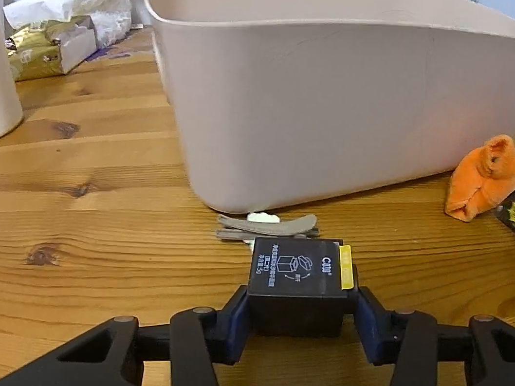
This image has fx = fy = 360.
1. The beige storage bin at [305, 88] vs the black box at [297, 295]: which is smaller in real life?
black box
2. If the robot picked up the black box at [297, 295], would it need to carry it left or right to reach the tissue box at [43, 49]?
left
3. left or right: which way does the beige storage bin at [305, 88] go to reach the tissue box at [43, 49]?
left
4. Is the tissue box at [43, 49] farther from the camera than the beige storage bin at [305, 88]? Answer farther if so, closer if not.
farther
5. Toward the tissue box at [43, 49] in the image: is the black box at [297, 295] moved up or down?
up
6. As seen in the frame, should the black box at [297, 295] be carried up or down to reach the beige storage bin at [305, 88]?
up
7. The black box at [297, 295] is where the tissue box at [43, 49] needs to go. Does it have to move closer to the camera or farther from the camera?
closer
